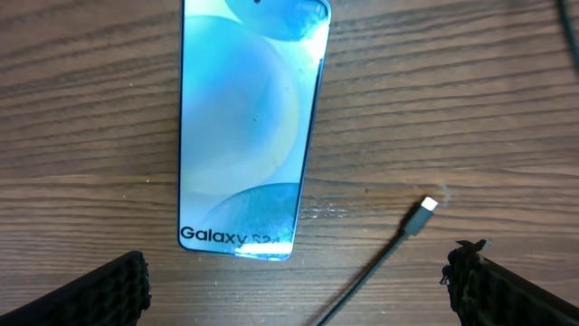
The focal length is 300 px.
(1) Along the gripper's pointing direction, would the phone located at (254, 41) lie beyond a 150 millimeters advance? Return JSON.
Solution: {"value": false}
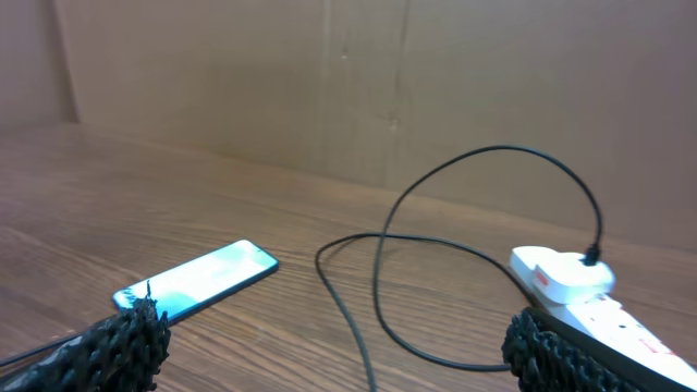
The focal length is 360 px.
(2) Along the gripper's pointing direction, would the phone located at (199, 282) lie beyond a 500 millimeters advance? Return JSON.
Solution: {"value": false}
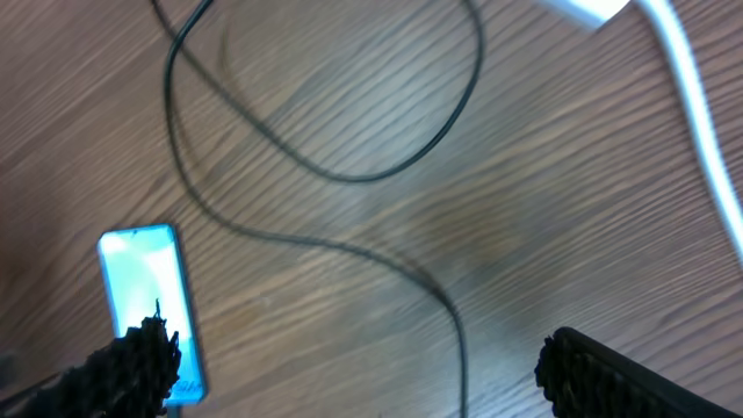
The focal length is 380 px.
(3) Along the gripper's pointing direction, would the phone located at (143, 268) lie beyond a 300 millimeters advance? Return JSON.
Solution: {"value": false}
